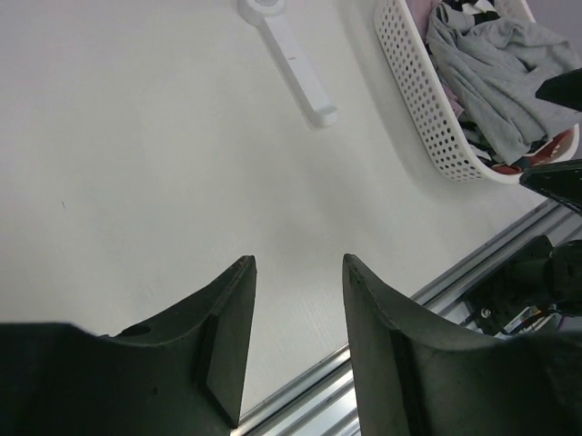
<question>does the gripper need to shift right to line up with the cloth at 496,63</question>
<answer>yes</answer>
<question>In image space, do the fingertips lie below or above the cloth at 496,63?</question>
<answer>below</answer>
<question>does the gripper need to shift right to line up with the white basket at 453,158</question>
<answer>yes</answer>
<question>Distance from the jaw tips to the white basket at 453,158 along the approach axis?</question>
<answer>~28.1 cm</answer>
